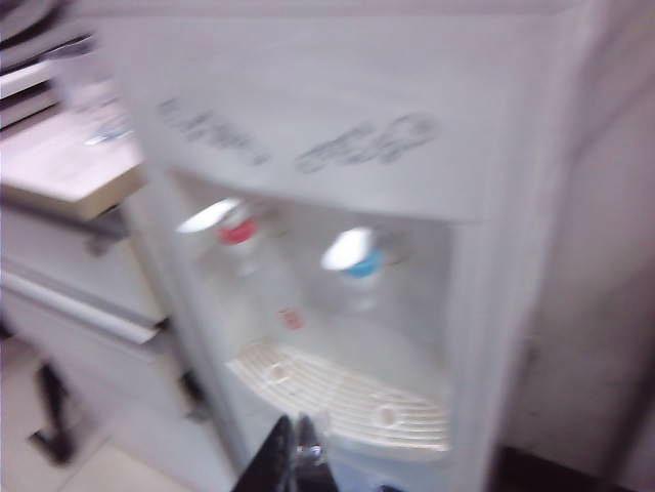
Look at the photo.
Q1. what depth is the surface at column 179, row 412 at
Report lengths in cm. Roughly is fine. Write numbers in words.
A1. Sixty-eight centimetres.

Q2. Could you estimate how far the surface at column 291, row 162 is from the camera, in cm? Roughly is fine. Write numbers in words.
A2. Twenty-eight centimetres.

Q3. How far does the camera sit from the surface at column 303, row 123, in cm? Roughly is fine. Write numbers in words.
A3. Twenty-six centimetres.

